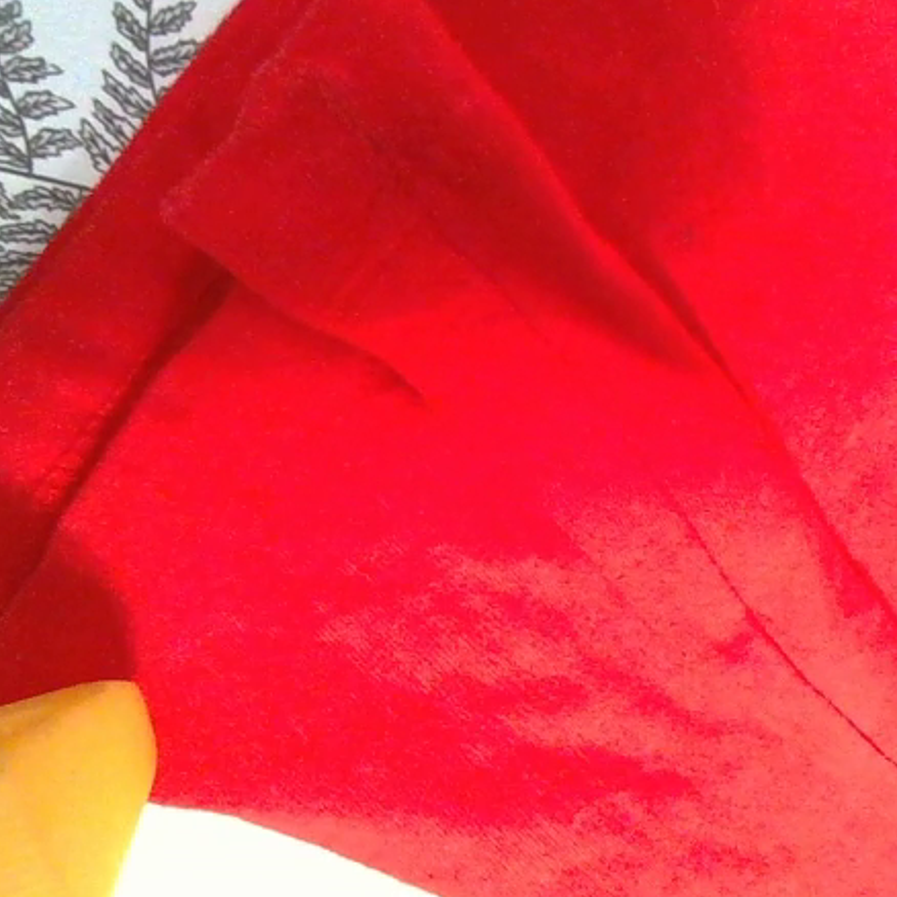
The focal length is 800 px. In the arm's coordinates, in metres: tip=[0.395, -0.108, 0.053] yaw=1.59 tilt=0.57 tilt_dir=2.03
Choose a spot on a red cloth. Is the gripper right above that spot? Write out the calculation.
Red cloth: at (549, 295)
Going straight down, the gripper lands at: (454, 625)
Gap right in the picture ≈ 0.014 m
Gap up in the picture ≈ 0.047 m
Picture right, in the arm's axes = (cos(yaw), sin(yaw)) = (cos(1.59), sin(1.59)) = (-0.019, 1.000)
Picture up, in the arm's axes = (-sin(yaw), cos(yaw)) = (-1.000, -0.019)
Move = gap right * picture right + gap up * picture up = 0.014 * (-0.019, 1.000) + 0.047 * (-1.000, -0.019) = (-0.047, 0.013) m
Goal = tip + move = (0.395, -0.108) + (-0.047, 0.013) = (0.348, -0.095) m
Distance to move = sqrt((-0.047)^2 + 0.013^2) = 0.049 m
Lined up (within 0.02 m)? 0.049 >= 0.02, so no
